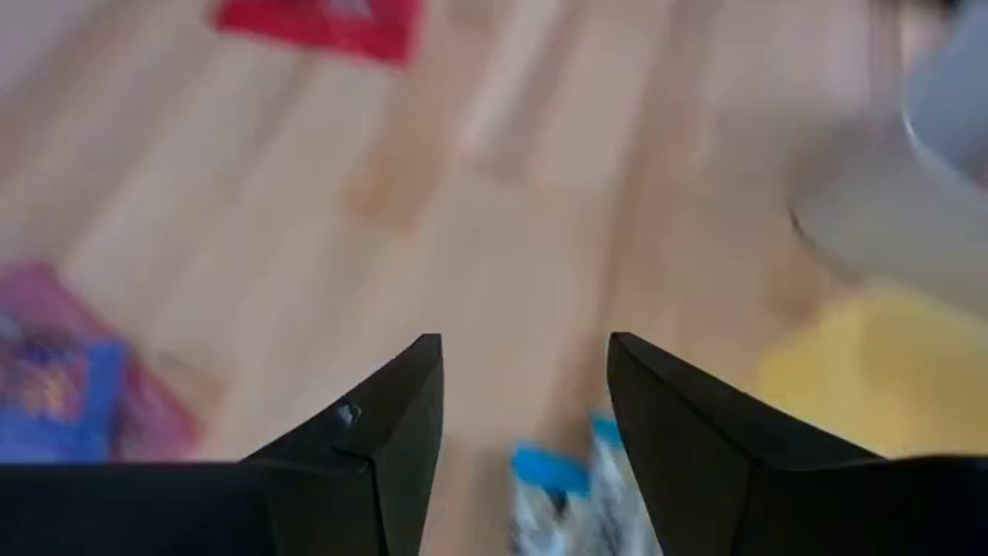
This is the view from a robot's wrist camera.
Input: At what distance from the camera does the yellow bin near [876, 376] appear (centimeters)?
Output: approx. 25.0cm
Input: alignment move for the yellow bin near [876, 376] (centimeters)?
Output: right 18.3cm, down 7.9cm
